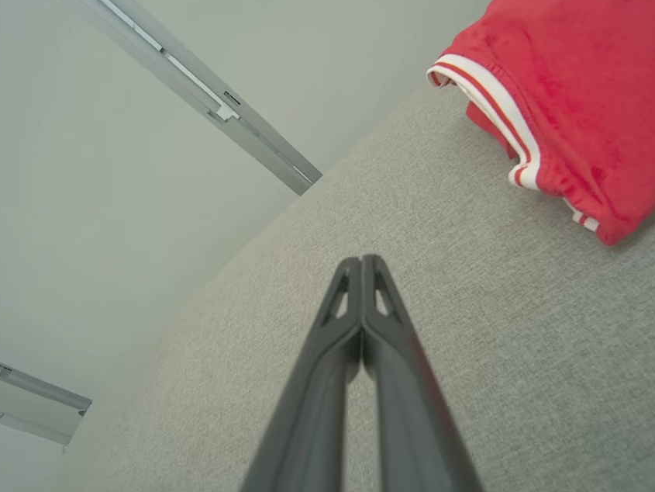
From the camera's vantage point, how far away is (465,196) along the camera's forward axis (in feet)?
0.833

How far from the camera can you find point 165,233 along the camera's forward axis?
902mm

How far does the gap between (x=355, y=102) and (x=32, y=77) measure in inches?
23.31

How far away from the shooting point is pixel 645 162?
0.155 metres

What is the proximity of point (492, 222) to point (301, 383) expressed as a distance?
0.192 meters

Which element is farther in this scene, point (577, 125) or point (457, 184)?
point (457, 184)

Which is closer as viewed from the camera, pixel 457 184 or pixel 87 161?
pixel 457 184

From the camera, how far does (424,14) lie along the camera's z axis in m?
0.674

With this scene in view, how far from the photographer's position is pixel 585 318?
0.532 ft

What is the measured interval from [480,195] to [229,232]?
0.747m

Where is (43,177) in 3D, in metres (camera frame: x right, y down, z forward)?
(-0.583, -0.141, 0.798)

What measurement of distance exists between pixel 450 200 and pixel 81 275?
97.6cm

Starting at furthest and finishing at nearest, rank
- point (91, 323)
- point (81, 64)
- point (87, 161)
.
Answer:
point (91, 323) > point (87, 161) > point (81, 64)

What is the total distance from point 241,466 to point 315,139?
65.8 centimetres

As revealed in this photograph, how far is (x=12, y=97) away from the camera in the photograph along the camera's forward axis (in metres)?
0.705

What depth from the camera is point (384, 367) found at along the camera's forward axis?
0.072m

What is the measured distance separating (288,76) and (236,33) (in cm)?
11.6

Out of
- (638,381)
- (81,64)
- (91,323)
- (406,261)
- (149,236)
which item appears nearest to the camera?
(638,381)

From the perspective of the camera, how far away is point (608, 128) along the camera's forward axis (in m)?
0.170

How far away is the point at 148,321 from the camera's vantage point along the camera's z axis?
1059mm

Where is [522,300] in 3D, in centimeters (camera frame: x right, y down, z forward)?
(9.8, 2.7, 18.7)

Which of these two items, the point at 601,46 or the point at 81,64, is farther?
the point at 81,64

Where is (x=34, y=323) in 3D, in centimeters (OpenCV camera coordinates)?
(-76.9, 20.3, 103.0)
